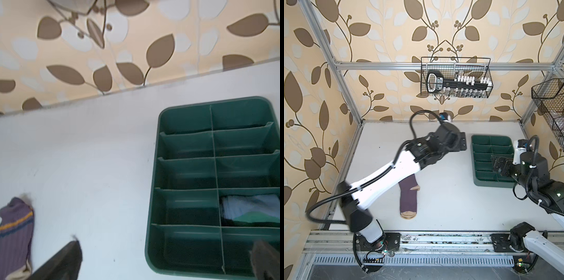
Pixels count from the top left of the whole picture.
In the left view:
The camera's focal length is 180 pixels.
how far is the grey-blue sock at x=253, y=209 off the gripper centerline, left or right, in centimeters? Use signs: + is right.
14.4
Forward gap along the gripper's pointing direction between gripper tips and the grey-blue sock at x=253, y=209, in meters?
0.152
